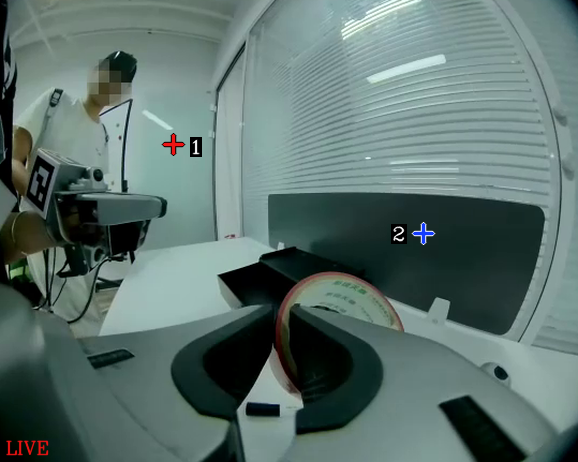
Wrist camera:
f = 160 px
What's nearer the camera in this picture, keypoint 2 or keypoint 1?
Pretty sure it's keypoint 2.
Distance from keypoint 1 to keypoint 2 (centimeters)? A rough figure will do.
Around 210 centimetres, point to point.
